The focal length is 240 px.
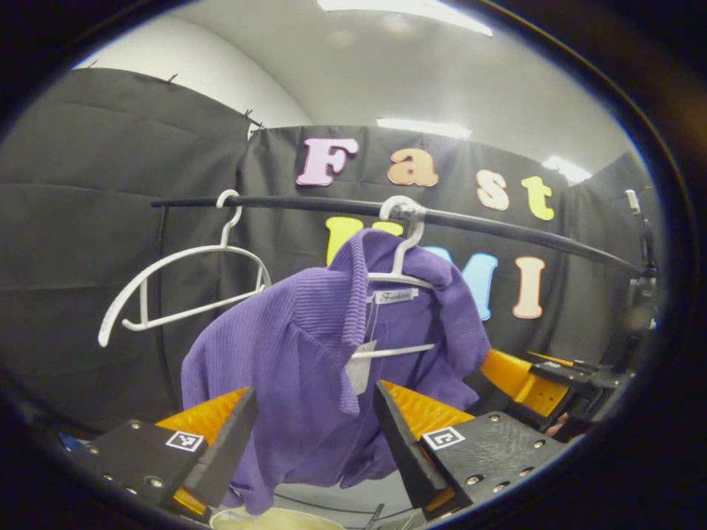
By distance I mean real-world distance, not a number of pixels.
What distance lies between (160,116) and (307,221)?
951 millimetres

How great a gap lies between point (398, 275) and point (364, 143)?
107.8cm

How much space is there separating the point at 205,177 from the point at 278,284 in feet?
3.558

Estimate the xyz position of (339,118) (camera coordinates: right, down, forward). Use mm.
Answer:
(-70, -1946, 2273)

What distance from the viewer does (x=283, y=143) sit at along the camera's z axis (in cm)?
110.4

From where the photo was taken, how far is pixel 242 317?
18.1 centimetres

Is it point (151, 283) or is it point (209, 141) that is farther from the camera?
point (209, 141)

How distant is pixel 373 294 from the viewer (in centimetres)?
24.5

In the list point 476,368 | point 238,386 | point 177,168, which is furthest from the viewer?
point 177,168

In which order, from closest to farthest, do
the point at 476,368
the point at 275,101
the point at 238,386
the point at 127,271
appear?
the point at 238,386 < the point at 476,368 < the point at 127,271 < the point at 275,101

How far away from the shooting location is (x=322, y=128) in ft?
3.596

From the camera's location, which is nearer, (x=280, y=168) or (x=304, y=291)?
(x=304, y=291)

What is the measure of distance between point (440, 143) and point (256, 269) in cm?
114.9

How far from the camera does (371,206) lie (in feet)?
0.887

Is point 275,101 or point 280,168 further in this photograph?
point 275,101

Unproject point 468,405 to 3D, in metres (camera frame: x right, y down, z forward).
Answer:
(0.168, 0.206, 0.234)

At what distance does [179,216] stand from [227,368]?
961 mm

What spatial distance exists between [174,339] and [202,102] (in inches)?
55.47

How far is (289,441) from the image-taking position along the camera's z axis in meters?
0.199

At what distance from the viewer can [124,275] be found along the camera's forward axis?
55.8 cm

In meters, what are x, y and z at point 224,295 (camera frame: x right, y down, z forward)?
(-0.598, 0.166, 0.977)

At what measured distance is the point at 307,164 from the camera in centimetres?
107.0

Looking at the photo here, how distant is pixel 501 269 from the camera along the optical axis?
85.9 cm
